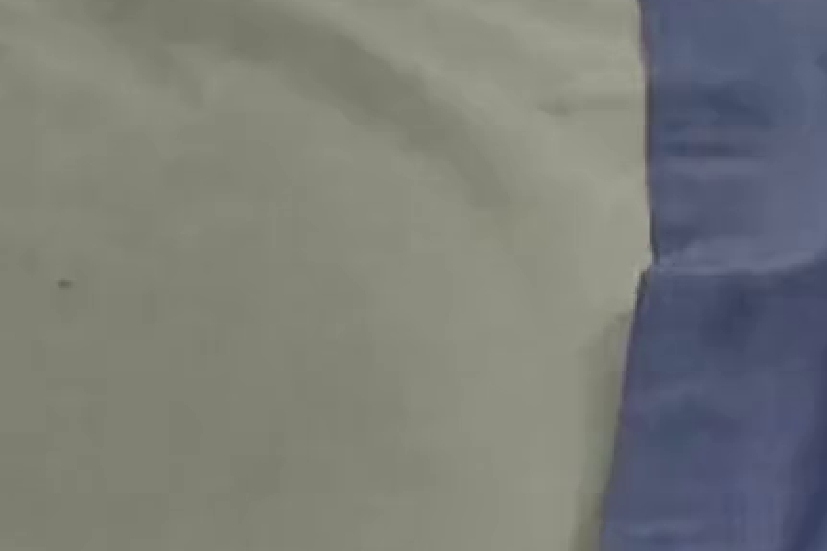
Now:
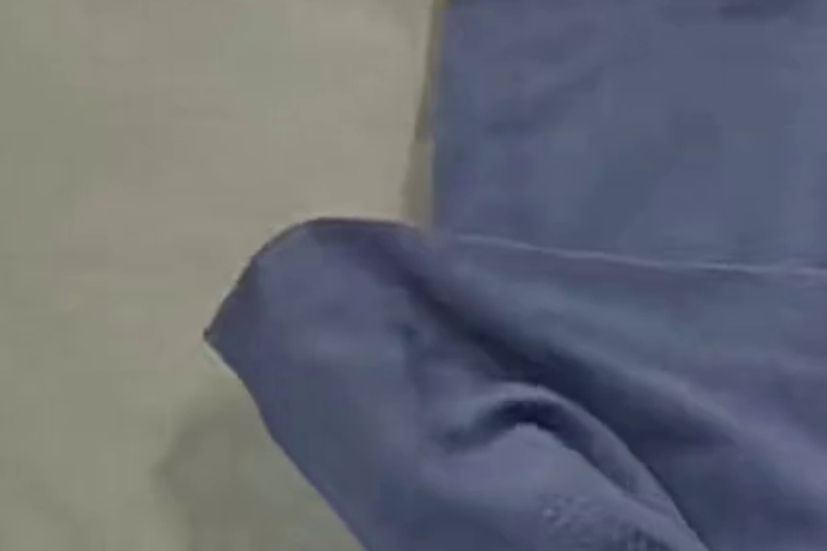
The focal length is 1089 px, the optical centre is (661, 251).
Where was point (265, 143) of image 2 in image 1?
out of view
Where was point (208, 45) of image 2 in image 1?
out of view
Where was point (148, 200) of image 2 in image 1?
out of view
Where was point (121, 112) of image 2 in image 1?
out of view
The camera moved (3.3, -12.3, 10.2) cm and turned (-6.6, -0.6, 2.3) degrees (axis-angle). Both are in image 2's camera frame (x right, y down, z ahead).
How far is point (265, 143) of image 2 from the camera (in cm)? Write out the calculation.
In image 1: out of view, so can't triangulate
Depth by eye ≈ 24.9 cm
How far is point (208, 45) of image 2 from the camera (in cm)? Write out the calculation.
In image 1: out of view, so can't triangulate
Depth by eye ≈ 27.8 cm
